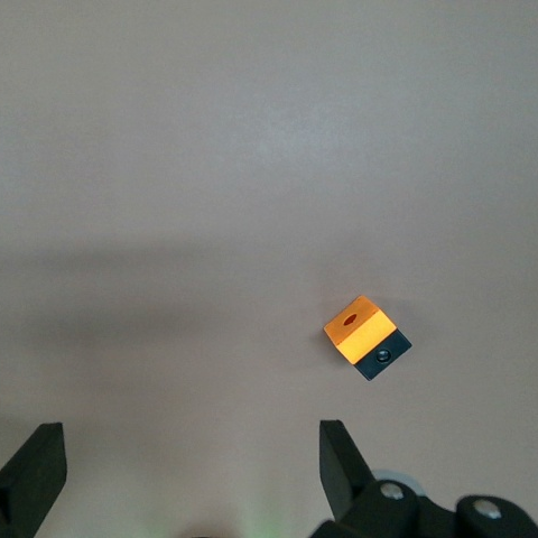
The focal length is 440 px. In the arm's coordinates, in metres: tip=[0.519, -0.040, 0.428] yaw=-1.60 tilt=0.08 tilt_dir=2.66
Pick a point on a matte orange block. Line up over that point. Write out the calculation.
Matte orange block: at (362, 333)
Going straight down, the gripper lands at: (220, 255)
Error right in the picture ≈ 0.175 m
Error up in the picture ≈ -0.088 m
Picture right, in the arm's axes = (cos(yaw), sin(yaw)) = (cos(-1.60), sin(-1.60)) = (-0.029, -1.000)
Picture up, in the arm's axes = (-sin(yaw), cos(yaw)) = (1.000, -0.029)
Move = error right × picture right + error up × picture up = 0.175 × (-0.029, -1.000) + (-0.088) × (1.000, -0.029) = (-0.093, -0.172) m
Goal = tip + move = (0.519, -0.040) + (-0.093, -0.172) = (0.426, -0.212) m
Length of the move = √((-0.093)² + (-0.172)²) = 0.196 m
Lined up to begin with (within 0.02 m)? 0.196 ≥ 0.02, so no
